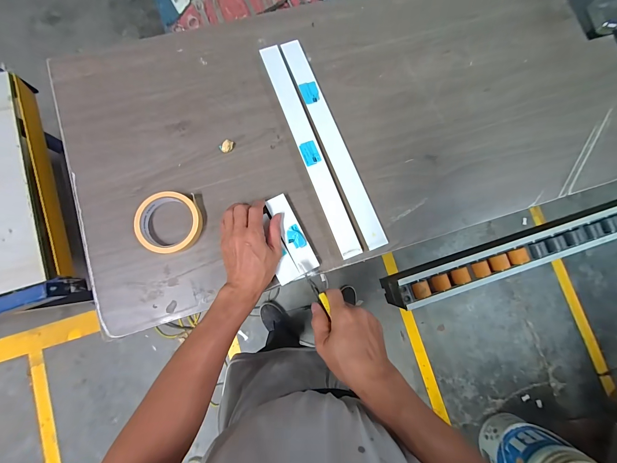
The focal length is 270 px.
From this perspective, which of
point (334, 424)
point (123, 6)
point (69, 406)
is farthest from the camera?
point (123, 6)

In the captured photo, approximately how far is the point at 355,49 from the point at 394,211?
31.4cm

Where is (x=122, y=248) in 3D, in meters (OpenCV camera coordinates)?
(-0.299, 0.027, 0.428)

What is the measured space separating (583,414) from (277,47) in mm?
2017

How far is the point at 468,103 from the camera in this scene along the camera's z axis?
1.621 feet

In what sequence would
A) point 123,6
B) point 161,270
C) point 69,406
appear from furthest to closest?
point 123,6 → point 69,406 → point 161,270

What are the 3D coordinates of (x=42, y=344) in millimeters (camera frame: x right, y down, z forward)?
(-1214, 514, 1212)

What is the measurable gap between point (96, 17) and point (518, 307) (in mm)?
2772

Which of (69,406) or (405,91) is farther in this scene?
(69,406)

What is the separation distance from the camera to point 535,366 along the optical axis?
52.60 inches

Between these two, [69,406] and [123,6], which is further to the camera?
[123,6]

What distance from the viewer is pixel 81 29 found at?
4.907 ft

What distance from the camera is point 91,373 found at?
125.1 centimetres

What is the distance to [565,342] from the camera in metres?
1.336

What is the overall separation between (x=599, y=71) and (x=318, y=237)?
0.652 meters

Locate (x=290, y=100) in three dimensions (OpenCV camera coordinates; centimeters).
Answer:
(-3.1, -22.8, 46.2)

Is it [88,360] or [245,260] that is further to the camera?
[88,360]

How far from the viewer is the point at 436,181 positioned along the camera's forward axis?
1.539 feet

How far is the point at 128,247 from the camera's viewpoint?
1.401ft

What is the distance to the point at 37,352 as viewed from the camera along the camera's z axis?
1.204 meters

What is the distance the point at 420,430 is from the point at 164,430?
26.6 cm

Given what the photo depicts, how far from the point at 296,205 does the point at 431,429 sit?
0.343 metres

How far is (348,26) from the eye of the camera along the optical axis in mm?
499
